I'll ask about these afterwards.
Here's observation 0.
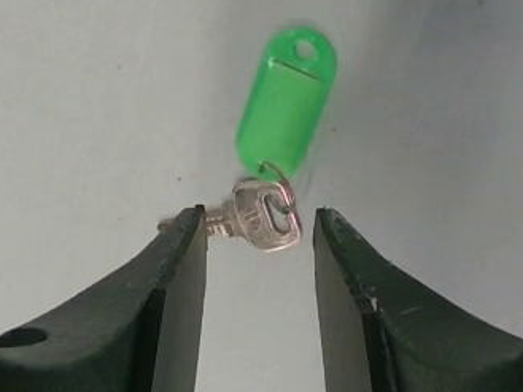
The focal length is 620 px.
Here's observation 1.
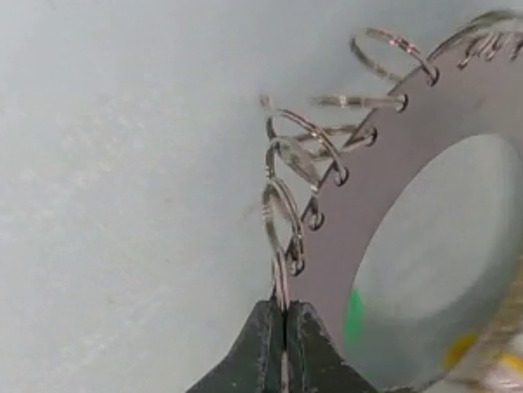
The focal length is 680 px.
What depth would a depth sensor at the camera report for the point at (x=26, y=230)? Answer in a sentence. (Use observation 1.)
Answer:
The point at (x=26, y=230) has a depth from the camera of 239 mm.
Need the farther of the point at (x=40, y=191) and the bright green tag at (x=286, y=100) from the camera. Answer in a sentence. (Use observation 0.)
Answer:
Of the point at (x=40, y=191) and the bright green tag at (x=286, y=100), the camera is farther from the point at (x=40, y=191).
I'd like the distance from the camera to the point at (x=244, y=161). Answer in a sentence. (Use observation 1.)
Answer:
The distance between the lens and the point at (x=244, y=161) is 241 mm.
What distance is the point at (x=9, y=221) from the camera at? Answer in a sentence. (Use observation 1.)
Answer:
The picture puts the point at (x=9, y=221) at a depth of 239 mm.
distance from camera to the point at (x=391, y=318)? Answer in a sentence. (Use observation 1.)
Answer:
The distance from the camera to the point at (x=391, y=318) comes out to 253 mm.
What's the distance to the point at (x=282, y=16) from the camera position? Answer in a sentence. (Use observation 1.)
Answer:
The z-distance from the camera to the point at (x=282, y=16) is 236 mm.
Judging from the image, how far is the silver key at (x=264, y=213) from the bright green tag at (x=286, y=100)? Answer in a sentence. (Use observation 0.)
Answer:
The vector from the silver key at (x=264, y=213) to the bright green tag at (x=286, y=100) has a length of 39 mm.
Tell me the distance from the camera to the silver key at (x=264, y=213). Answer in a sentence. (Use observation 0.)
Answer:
From the lens, the silver key at (x=264, y=213) is about 204 mm away.
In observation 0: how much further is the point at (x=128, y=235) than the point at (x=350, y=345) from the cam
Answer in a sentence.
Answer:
The front-to-back separation from the point at (x=350, y=345) back to the point at (x=128, y=235) is 143 mm.
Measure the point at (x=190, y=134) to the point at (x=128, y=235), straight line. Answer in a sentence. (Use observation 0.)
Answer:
Measured point to point, the point at (x=190, y=134) and the point at (x=128, y=235) are 50 mm apart.
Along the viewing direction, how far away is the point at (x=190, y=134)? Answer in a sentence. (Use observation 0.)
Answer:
The estimated depth of the point at (x=190, y=134) from the camera is 204 mm.
